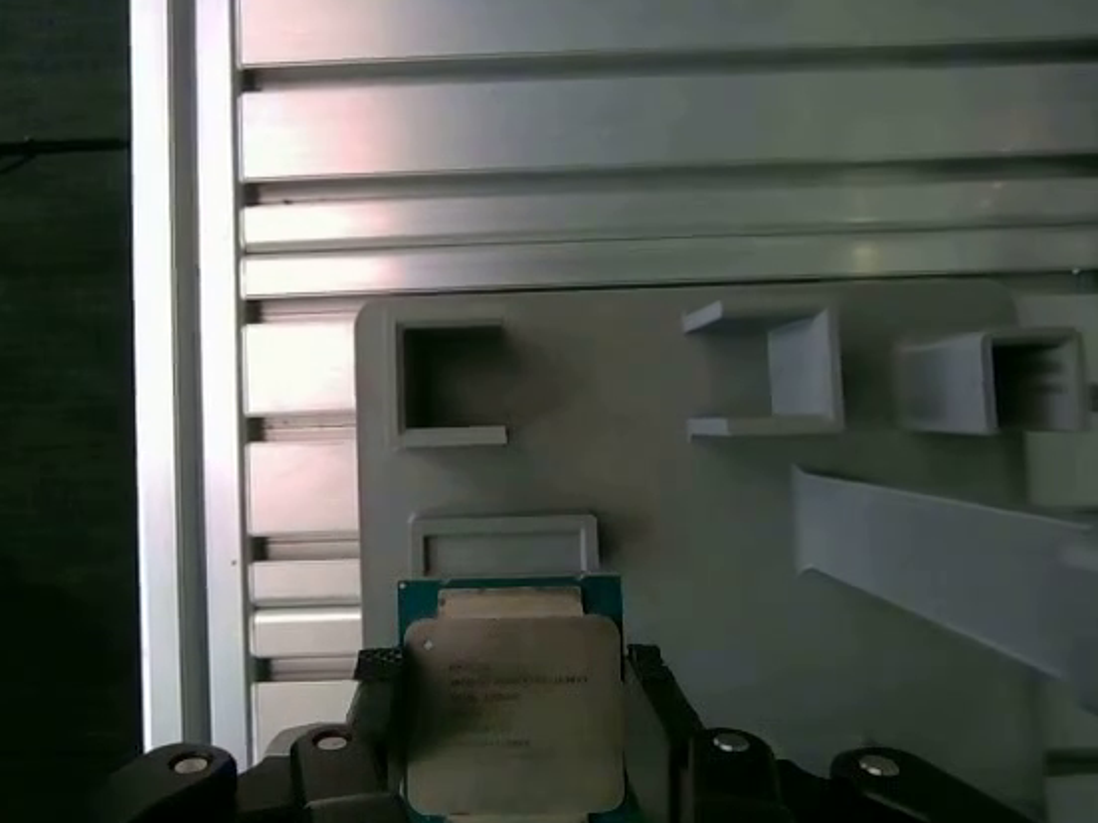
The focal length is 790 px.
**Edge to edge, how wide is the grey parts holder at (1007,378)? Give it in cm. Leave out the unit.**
2.8

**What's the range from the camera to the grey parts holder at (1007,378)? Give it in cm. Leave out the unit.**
23.6

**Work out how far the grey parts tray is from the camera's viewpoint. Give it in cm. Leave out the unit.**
25.7

